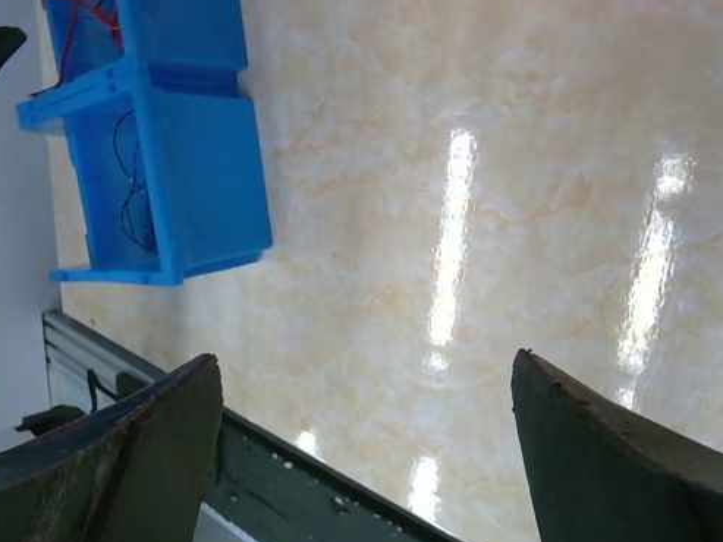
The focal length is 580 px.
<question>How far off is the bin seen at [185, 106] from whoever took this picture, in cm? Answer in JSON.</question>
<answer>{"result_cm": 43.6}</answer>
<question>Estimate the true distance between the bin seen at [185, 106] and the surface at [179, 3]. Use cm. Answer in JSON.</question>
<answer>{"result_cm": 7.5}</answer>
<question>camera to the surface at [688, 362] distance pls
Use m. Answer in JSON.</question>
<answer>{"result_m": 0.313}</answer>
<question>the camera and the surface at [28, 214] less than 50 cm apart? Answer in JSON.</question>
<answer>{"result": false}</answer>
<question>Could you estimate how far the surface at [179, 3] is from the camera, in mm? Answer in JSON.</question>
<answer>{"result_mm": 433}</answer>
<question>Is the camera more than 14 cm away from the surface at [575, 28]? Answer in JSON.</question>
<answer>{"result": true}</answer>
